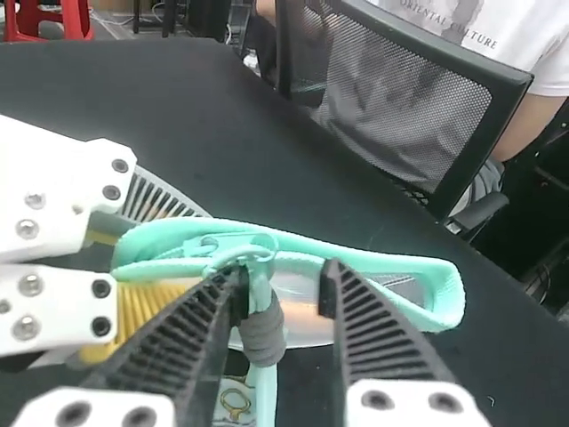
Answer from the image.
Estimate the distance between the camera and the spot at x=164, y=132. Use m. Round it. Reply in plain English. That's 0.48 m.
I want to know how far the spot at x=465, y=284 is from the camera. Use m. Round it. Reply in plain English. Its depth is about 0.43 m.
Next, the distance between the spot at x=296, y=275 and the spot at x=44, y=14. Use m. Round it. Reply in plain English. The distance is about 2.01 m.
